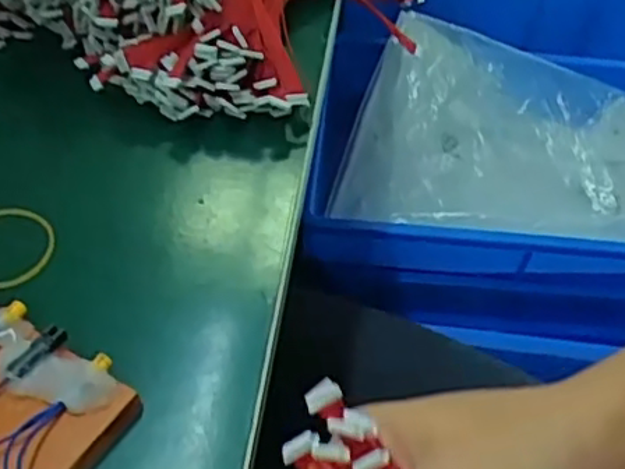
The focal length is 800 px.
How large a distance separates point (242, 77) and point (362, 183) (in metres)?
0.39

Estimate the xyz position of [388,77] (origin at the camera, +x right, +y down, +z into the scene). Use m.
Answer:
(0.078, -0.162, 0.818)

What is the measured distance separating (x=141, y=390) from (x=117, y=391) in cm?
1.3

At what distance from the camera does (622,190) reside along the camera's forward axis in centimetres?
84.0

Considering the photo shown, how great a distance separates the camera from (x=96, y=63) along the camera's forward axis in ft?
1.51

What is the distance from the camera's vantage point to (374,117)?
2.731 ft

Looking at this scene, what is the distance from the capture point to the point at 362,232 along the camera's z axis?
2.379 ft

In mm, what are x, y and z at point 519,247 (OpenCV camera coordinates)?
(190, 12, 725)

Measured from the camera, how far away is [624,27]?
119.9 centimetres

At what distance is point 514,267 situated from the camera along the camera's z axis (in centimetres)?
75.1

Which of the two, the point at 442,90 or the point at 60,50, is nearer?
the point at 60,50

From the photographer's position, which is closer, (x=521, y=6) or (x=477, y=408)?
(x=477, y=408)

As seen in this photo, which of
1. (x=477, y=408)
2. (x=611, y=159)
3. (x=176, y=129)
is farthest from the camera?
(x=611, y=159)

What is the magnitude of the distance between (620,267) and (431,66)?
0.27 metres

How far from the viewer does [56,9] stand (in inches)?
18.40

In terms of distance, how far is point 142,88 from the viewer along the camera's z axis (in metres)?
0.45

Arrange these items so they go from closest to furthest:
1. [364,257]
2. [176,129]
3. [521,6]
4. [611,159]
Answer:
[176,129]
[364,257]
[611,159]
[521,6]

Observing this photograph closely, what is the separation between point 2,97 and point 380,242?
1.177 feet

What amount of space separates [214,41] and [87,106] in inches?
3.48

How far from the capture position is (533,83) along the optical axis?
34.26 inches

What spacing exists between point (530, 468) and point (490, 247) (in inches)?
18.30

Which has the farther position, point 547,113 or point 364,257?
point 547,113

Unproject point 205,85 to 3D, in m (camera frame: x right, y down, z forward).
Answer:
(-0.060, -0.083, 0.445)
